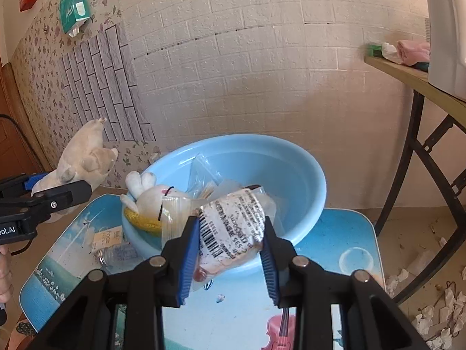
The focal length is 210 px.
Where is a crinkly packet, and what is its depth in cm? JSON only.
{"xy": [231, 230], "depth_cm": 10.3}
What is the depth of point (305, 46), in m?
0.55
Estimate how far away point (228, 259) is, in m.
0.10
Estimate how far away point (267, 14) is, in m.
0.52
